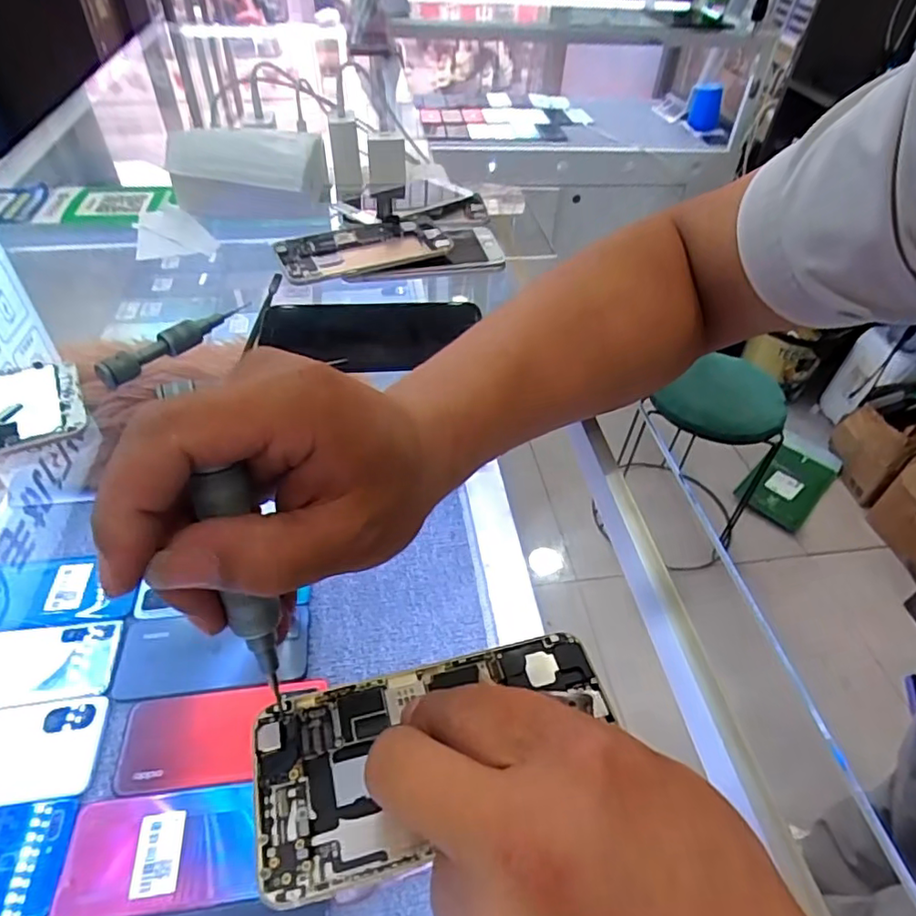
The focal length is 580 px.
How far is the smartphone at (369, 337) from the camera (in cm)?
41.3
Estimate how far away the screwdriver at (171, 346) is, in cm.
38.3
